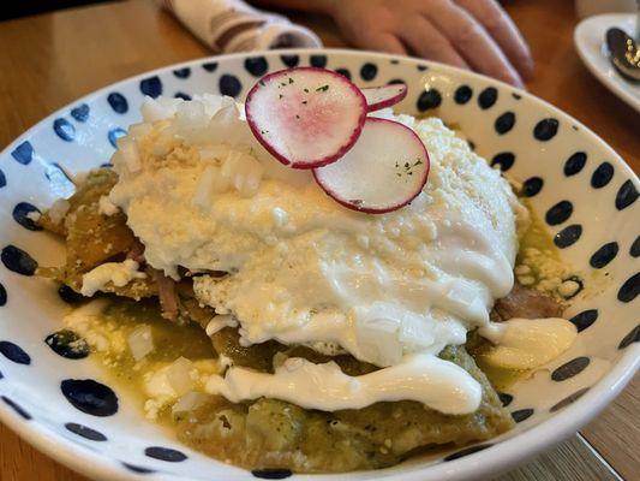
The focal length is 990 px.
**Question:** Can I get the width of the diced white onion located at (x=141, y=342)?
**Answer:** 0.8 centimetres

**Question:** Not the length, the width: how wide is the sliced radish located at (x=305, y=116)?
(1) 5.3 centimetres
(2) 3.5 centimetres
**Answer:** 2

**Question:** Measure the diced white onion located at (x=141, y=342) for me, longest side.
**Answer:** 1.1 centimetres

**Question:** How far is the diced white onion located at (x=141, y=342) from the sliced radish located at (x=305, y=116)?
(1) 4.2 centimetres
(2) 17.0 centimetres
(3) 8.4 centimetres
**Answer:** 3

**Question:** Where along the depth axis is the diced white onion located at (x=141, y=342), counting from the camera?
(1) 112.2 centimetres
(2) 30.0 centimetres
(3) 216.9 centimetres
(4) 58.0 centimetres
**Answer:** 2

